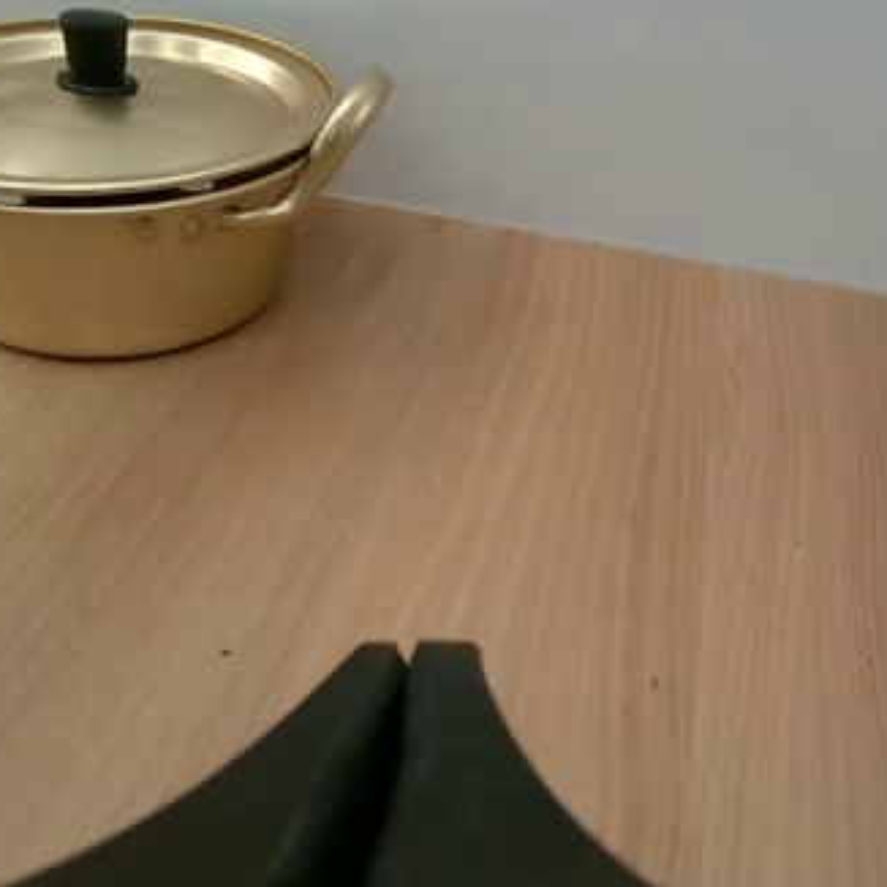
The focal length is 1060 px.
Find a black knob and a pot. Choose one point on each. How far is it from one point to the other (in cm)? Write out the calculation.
Black knob: pixel (96, 36), depth ≈ 35.8 cm
Pot: pixel (102, 210), depth ≈ 31.8 cm
Offset across the image ≈ 7.0 cm
Depth offset = 35.8 - 31.8 = 4.0 cm
Total distance = sqrt(offset across the image^2 + depth offset^2) = sqrt(7.0^2 + 4.0^2) = 8.1 cm
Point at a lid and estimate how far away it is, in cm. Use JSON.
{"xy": [88, 102], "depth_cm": 36.1}
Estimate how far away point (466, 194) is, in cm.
48.7
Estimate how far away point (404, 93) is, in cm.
46.5
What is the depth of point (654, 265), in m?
0.476
